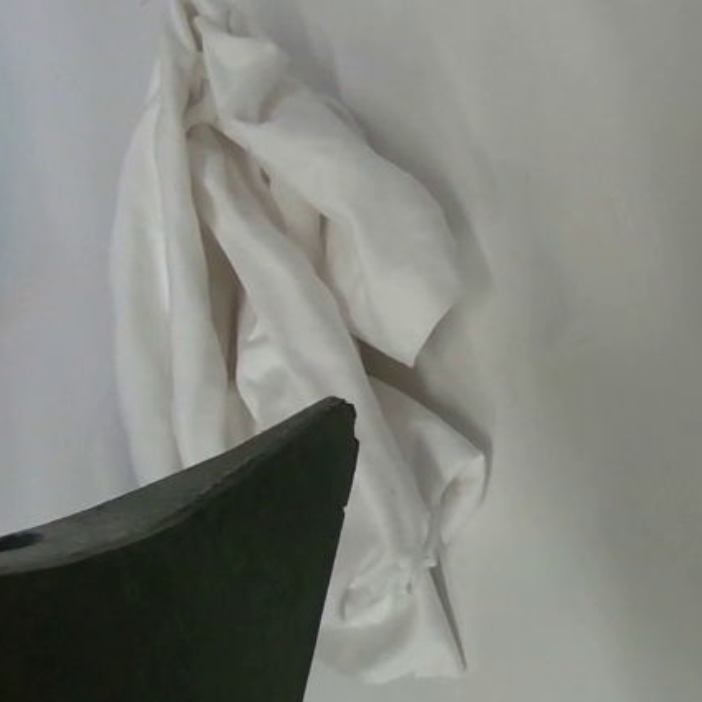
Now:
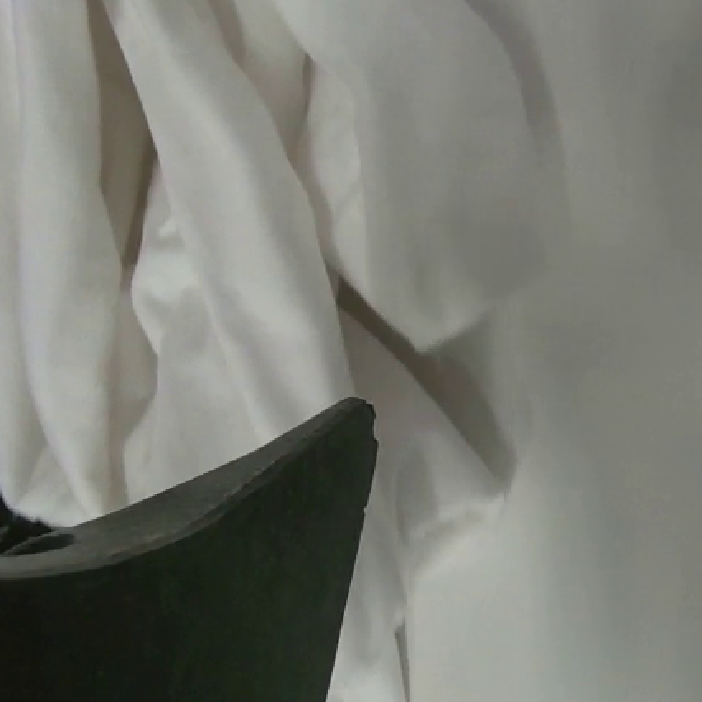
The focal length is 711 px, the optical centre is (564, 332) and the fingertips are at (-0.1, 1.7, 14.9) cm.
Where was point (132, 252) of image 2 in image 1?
[232, 359]
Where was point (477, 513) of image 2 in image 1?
[470, 475]
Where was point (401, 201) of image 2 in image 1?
[383, 279]
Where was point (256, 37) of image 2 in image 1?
[290, 219]
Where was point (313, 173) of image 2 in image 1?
[334, 282]
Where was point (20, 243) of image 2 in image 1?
[170, 364]
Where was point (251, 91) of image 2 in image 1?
[292, 245]
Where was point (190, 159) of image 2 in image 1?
[263, 286]
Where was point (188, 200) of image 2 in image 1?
[266, 307]
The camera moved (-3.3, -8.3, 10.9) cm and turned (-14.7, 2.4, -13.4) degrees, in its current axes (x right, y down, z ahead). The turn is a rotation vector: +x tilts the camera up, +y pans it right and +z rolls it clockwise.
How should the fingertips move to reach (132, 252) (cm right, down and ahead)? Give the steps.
Match in image 1: (232, 359)
Lens distortion: small
With the camera's turn undone = (232, 359) rotated by (14.7, -2.4, 13.4) degrees = (206, 87)
Parallax in y = 87 - 252 = -165 px
Pixels from centre = 87 - 332 = -245 px
Depth = (focal length * move down - pixels from centre * move ahead) / parallax = (711 * (-8.3) - (-245) * 10.9) / (-165) = (-5901.3 - (-2670.5)) / (-165) = -3230.8 / (-165) = 19.6 cm
Right of the camera = (x - centre x) * depth / focal length = (132 - 564) * 19.6 / 711 = -11.9 cm
Down from the camera = (y - centre y) * depth / focal length = (252 - 332) * 19.6 / 711 = -2.2 cm
Offset = (right, down, depth) - fingertips = (-11.9, -2.2, 19.6) - (-0.1, 1.7, 14.9) = (-11.8, -3.9, 4.7) cm
Would closing now pinch that exact spot? no
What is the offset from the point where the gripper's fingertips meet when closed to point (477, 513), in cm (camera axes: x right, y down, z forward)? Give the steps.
Match in image 1: (470, 475)
Lens distortion: small
With the camera's turn undone = (470, 475) rotated by (14.7, -2.4, 13.4) degrees = (432, 264)
Parallax in y = 264 - 513 = -249 px
Pixels from centre = 264 - 332 = -68 px
Depth = (focal length * move down - pixels from centre * move ahead) / parallax = (711 * (-8.3) - (-68) * 10.9) / (-249) = (-5901.3 - (-741.2)) / (-249) = -5160.1 / (-249) = 20.7 cm
Right of the camera = (x - centre x) * depth / focal length = (477 - 564) * 20.7 / 711 = -2.5 cm
Down from the camera = (y - centre y) * depth / focal length = (513 - 332) * 20.7 / 711 = 5.3 cm
Offset = (right, down, depth) - fingertips = (-2.5, 5.3, 20.7) - (-0.1, 1.7, 14.9) = (-2.4, 3.6, 5.8) cm
Would closing now pinch that exact spot? no
